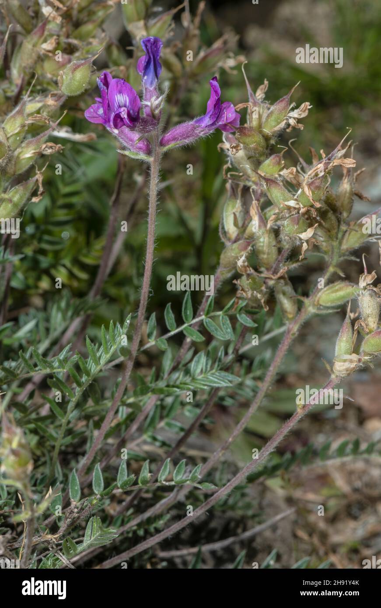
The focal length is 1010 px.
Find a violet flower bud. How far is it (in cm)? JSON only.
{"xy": [151, 75], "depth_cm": 25.0}
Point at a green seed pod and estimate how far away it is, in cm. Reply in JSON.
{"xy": [264, 241], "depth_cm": 26.8}
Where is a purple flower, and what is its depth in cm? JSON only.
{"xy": [119, 112], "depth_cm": 24.5}
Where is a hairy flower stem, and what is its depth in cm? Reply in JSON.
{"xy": [141, 306], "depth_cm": 26.1}
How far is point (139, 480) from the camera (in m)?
0.274
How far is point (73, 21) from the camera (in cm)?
30.5
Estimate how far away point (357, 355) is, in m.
0.254
